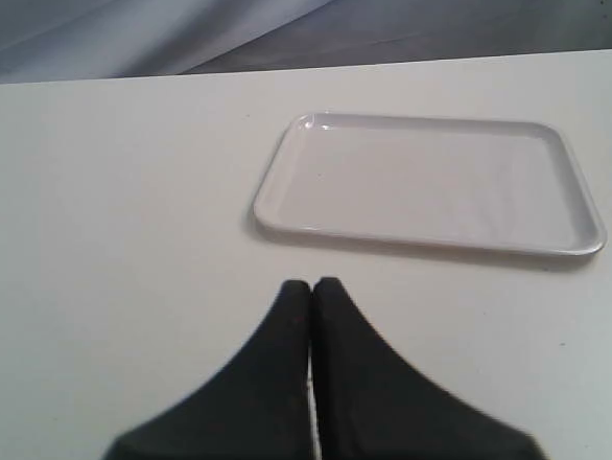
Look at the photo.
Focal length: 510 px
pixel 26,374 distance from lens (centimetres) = 32.6
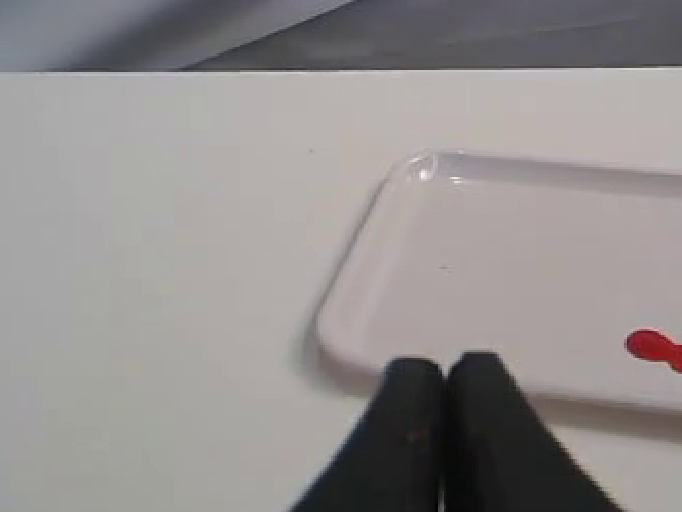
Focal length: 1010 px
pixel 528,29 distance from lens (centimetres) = 111.1
